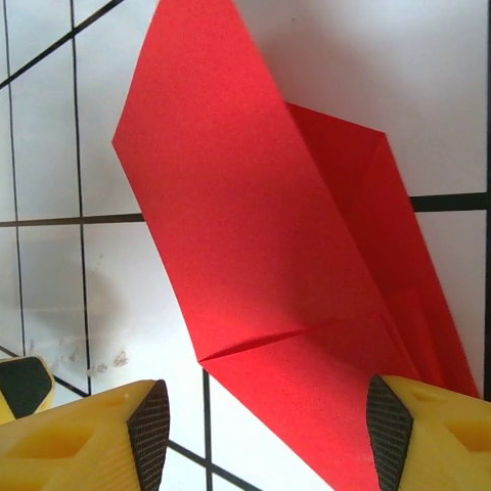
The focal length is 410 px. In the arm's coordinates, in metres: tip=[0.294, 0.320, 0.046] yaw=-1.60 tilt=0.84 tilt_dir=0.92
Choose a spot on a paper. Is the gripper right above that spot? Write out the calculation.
Paper: pixel (260, 235)
Where the gripper would land: (326, 373)
Error right in the picture ~ -0.020 m
Error up in the picture ~ 0.038 m
Picture right, in the arm's axes = (cos(yaw), sin(yaw)) = (cos(-1.60), sin(-1.60)) = (-0.029, -1.000)
Picture up, in the arm's axes = (-sin(yaw), cos(yaw)) = (1.000, -0.029)
Move = error right * picture right + error up * picture up = -0.020 * (-0.029, -1.000) + 0.038 * (1.000, -0.029) = (0.039, 0.019) m
New position = tip + move = (0.294, 0.320) + (0.039, 0.019) = (0.333, 0.339) m
Distance to move = sqrt(0.039**2 + 0.019**2) = 0.043 m
Lined up (within 0.02 m)? 0.043 >= 0.02, so no
